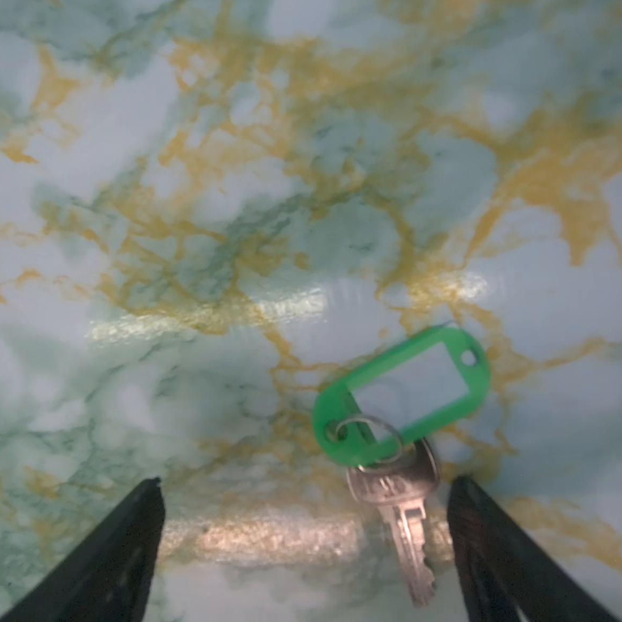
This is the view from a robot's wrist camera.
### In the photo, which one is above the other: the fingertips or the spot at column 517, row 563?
The fingertips appear above the spot at column 517, row 563 in the photo.

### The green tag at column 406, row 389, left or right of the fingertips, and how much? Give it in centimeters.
Around 2.8 centimeters to the right.

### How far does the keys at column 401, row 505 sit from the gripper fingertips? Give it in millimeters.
That's about 30 millimeters.

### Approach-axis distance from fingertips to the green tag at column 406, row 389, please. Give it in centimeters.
The green tag at column 406, row 389 is 1.1 centimeters ahead.

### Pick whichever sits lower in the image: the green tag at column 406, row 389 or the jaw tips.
The jaw tips are lower in the image.

